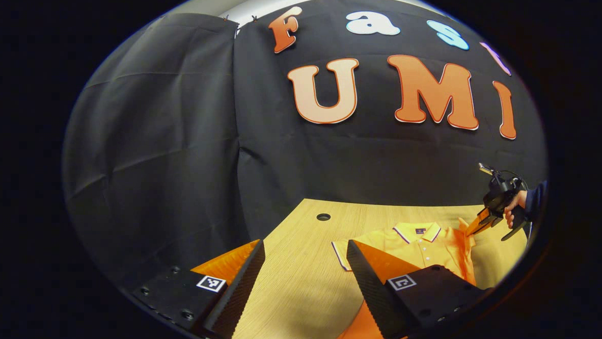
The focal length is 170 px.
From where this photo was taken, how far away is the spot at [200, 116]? 0.549 meters
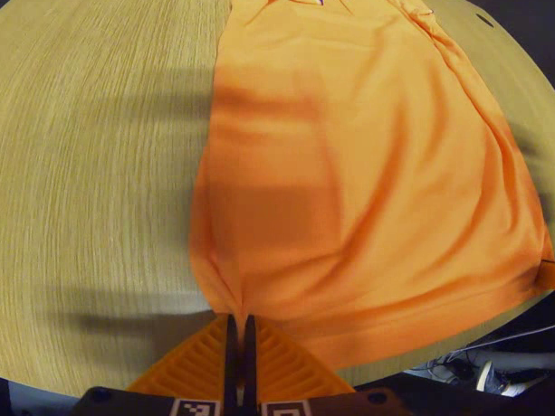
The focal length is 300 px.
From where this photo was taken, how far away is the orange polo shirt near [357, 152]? 0.200 meters
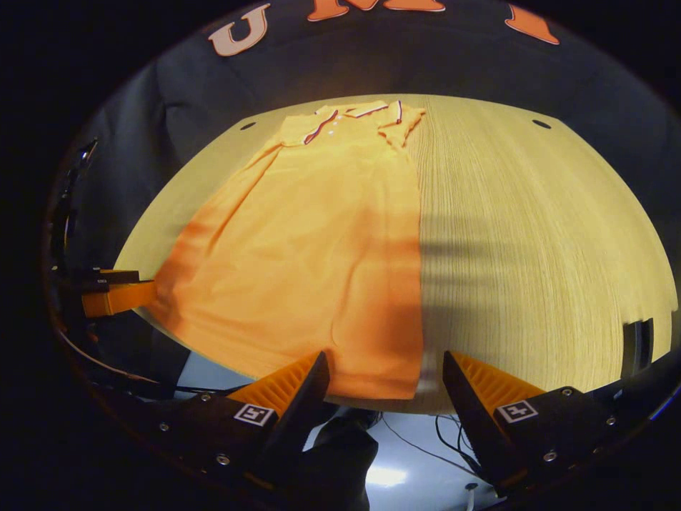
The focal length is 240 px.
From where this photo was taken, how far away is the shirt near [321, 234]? 0.214 meters
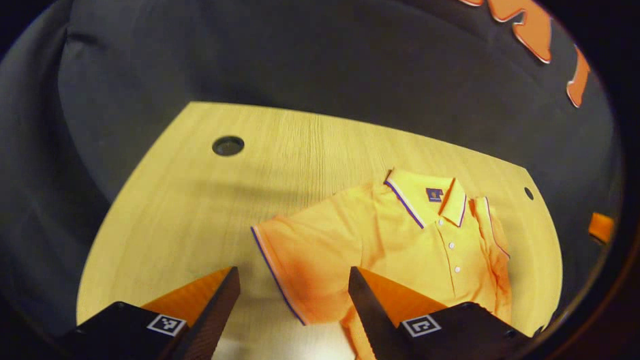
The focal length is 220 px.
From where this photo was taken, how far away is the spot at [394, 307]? 0.092 meters
